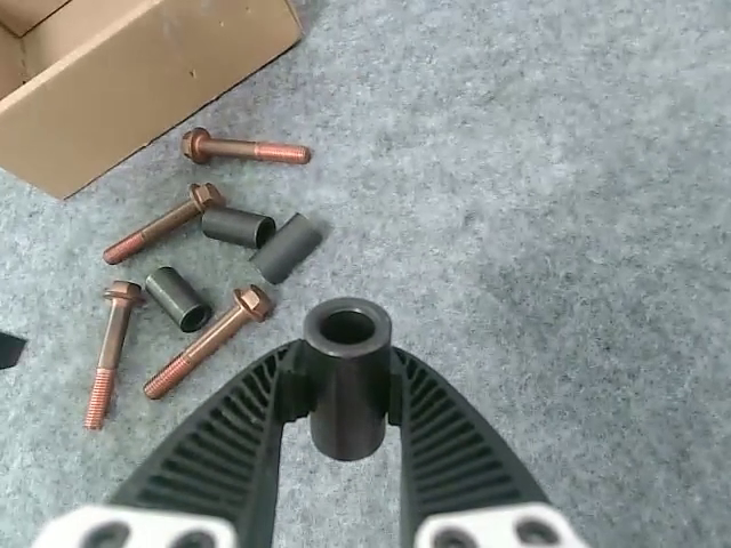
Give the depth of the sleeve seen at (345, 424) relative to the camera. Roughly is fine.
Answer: approx. 12 cm
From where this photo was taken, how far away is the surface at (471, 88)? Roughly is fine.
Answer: approx. 27 cm
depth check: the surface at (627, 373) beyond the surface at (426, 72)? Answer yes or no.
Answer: no
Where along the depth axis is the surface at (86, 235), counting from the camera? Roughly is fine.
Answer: approx. 31 cm
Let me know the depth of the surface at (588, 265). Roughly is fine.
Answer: approx. 22 cm
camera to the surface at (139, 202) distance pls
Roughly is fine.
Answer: approx. 31 cm
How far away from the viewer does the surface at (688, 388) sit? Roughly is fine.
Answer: approx. 19 cm
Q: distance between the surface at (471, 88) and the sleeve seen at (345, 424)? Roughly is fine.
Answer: approx. 21 cm
